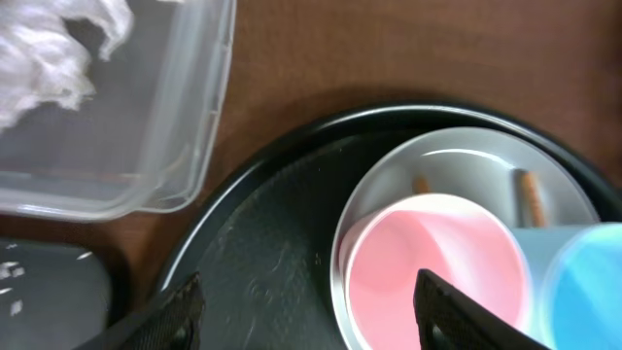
When the light-blue cup at (573, 253) is dragged toward the photo's centre, which side of it trails, left or right?
=> right
If the gripper moved a little to the right in this view, would it get closer to the light-blue cup at (573, 253)?
=> yes
To focus on the light-blue cup at (573, 253) instead of the pink cup at (379, 257), should a photographer set the lens farther or nearer?
=> nearer
From the camera's view, if the gripper moved a little rightward, would the space between it and the pink cup at (379, 257) get smaller or larger?
=> smaller
